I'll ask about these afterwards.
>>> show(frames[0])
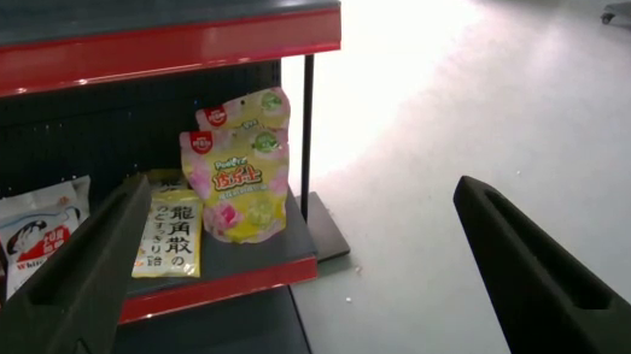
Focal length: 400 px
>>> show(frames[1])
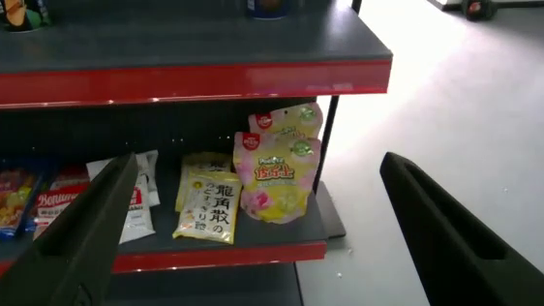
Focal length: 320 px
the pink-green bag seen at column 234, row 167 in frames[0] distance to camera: 0.64 metres
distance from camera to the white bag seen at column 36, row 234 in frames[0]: 0.69 metres
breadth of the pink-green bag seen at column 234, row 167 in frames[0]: 0.15 metres
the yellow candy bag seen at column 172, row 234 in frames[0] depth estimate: 0.71 metres
